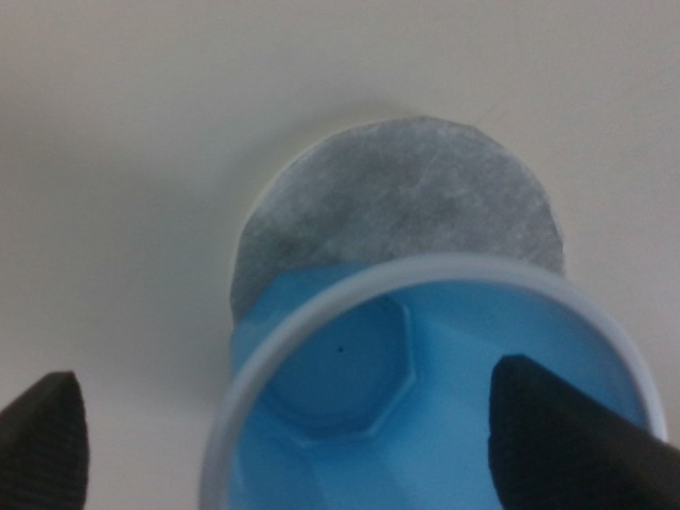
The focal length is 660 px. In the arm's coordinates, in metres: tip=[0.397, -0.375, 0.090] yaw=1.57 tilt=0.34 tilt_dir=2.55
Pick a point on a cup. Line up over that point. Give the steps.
Cup: pixel (390, 408)
Spot straight below the gripper: (243, 341)
Gap right in the picture ≈ 0.042 m
Gap up in the picture ≈ -0.022 m
Picture right, in the arm's axes = (cos(yaw), sin(yaw)) = (cos(1.57), sin(1.57)) = (0.001, 1.000)
Picture up, in the arm's axes = (-sin(yaw), cos(yaw)) = (-1.000, 0.001)
Move = gap right × picture right + gap up × picture up = 0.042 × (0.001, 1.000) + (-0.022) × (-1.000, 0.001) = (0.022, 0.042) m
Target = tip + move = (0.397, -0.375) + (0.022, 0.042) = (0.419, -0.333) m
Length of the move = √(0.022² + 0.042²) = 0.047 m
Lined up to begin with (within 0.02 m)? 0.047 ≥ 0.02, so no
